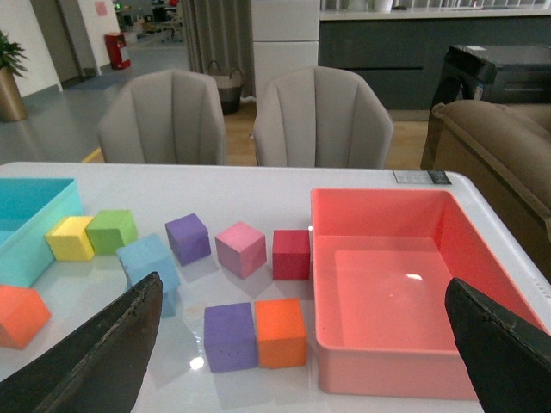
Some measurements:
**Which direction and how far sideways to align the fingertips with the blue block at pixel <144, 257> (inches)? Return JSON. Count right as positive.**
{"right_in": -7.7}

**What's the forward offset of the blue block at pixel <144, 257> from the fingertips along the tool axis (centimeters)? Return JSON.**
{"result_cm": 31.1}

